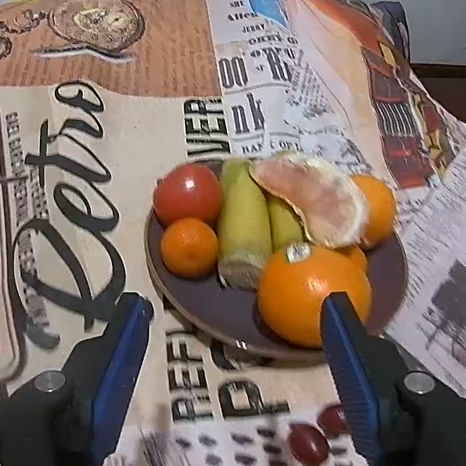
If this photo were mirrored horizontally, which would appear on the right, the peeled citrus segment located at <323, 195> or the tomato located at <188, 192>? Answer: The tomato.
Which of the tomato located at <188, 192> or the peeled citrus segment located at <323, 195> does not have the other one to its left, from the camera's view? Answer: The tomato.
